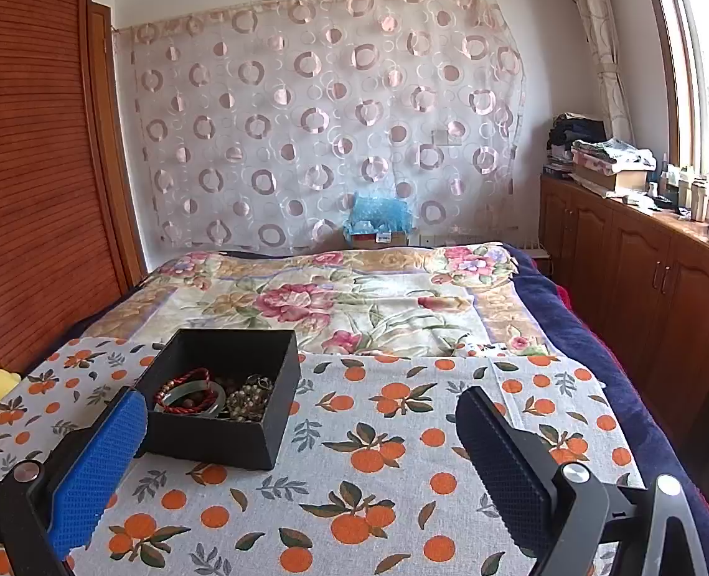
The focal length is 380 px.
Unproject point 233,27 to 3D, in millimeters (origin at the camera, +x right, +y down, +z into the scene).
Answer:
(-632, -1479, 1722)

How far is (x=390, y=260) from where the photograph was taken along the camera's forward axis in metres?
1.439

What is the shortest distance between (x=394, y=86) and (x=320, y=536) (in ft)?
6.861

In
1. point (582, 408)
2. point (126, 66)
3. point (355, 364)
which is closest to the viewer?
point (582, 408)

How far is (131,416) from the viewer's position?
0.302ft

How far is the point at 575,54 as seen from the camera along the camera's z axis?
169.2 cm

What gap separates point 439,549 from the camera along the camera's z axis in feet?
0.676

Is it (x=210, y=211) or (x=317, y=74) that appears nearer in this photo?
(x=317, y=74)

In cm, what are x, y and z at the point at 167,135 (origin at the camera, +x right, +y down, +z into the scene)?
(-109.6, -92.5, 196.7)

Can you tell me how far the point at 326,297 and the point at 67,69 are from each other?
122.2cm

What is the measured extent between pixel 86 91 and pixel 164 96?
987 millimetres

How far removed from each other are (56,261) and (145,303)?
1.110ft

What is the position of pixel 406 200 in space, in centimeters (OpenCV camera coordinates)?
(30.4, -49.3, 213.7)

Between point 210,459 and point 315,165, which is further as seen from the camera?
point 315,165

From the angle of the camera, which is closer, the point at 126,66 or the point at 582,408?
the point at 582,408

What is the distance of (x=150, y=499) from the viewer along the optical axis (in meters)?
0.238

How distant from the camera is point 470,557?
7.77 inches

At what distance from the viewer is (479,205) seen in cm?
207.6

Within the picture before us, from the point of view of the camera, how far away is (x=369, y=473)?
27.2 centimetres

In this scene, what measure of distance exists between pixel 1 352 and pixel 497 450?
3.732ft

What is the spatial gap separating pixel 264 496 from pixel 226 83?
2.168 meters

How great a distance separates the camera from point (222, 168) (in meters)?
2.059

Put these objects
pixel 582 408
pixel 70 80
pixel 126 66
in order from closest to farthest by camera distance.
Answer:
pixel 582 408 → pixel 70 80 → pixel 126 66
